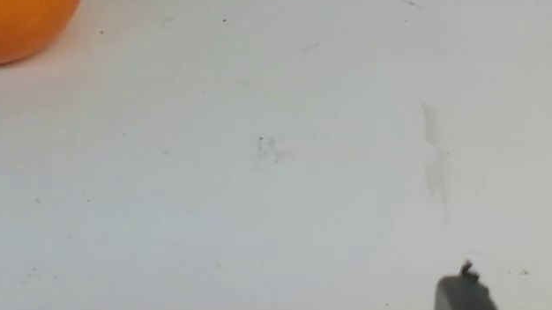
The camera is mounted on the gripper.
Going by depth from the camera, is point (182,285) the nearer one relative to point (383,139)? Write 1 for yes and 0 for no. Answer: 1
Point (525,153) — depth? (in inches) Tell me briefly. Answer: I'd estimate 12.6 in.
How far from the camera would you say point (361,109) is? (in inches) Tell me briefly. Answer: Estimated at 13.3 in.
Compare the depth of point (288,151) and point (535,44); which is closer to the camera? Tell me briefly. Answer: Going with point (288,151).
Where along the depth axis is point (114,62), counting from the camera? (in inches) Tell me briefly. Answer: 14.2 in from the camera.
